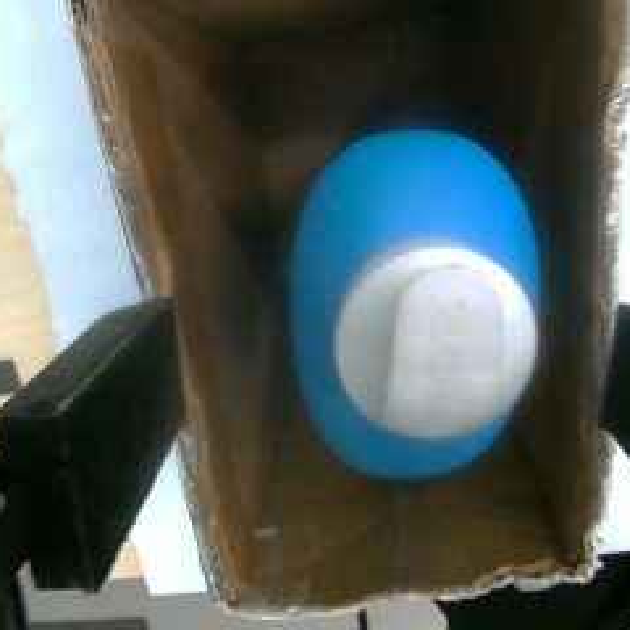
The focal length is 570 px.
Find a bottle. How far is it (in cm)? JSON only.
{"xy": [416, 266], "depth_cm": 8.3}
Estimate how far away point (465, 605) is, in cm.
46.3
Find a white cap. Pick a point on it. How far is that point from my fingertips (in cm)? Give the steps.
Where the fingertips would meet: pixel (385, 353), depth ~ 11.4 cm
White cap: pixel (439, 321), depth ~ 8.3 cm
Ahead = object depth - fingertip depth = 8.3 - 11.4 = -3.1 cm
Right of the fingertips ~ 0.5 cm
Down from the fingertips ~ -0.7 cm
Straight-line distance = sqrt(ahead**2 + right**2 + down**2) = sqrt((-3.1)**2 + 0.5**2 + (-0.7)**2) = 3.2 cm
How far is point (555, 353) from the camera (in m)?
0.142
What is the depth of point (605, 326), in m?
0.117
